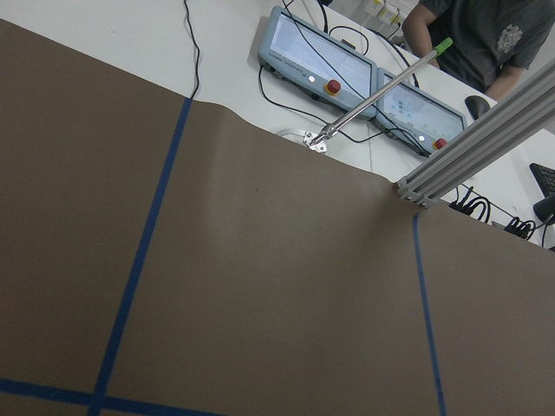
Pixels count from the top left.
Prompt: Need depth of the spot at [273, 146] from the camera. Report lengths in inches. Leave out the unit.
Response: 18.3

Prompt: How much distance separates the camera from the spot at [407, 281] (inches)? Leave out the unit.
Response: 18.3

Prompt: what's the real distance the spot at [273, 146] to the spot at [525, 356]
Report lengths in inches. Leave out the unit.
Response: 15.5

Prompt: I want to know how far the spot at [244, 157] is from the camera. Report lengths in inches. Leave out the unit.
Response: 17.5

